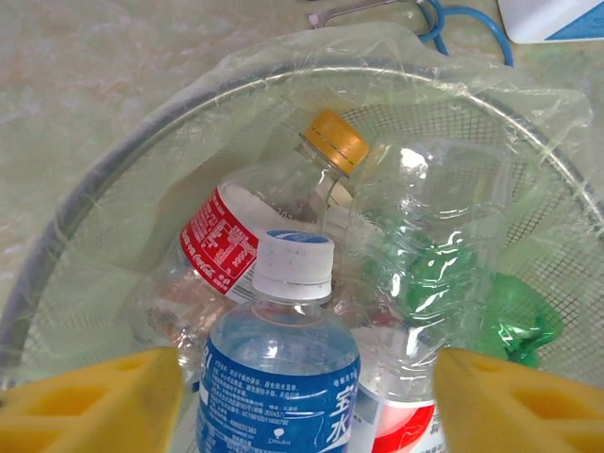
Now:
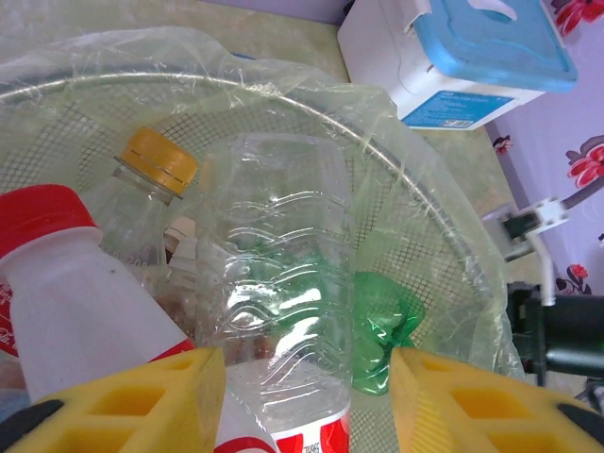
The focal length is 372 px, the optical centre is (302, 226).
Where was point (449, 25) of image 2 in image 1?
out of view
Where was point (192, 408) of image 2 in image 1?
on the gripper
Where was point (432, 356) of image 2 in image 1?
on the gripper
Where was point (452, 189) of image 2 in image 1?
out of view
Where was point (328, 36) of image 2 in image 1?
out of view
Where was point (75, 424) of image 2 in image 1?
on the gripper
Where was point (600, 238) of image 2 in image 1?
out of view
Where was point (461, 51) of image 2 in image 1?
out of view
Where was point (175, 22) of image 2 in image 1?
out of view
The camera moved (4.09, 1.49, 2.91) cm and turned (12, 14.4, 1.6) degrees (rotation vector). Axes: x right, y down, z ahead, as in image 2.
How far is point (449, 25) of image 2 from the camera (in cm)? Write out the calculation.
Same point in image 1: out of view, so can't triangulate
Estimated depth ~ 45.6 cm
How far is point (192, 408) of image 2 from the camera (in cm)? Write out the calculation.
Same point in image 1: it moves with the camera, so can't triangulate
Estimated depth ~ 7.0 cm
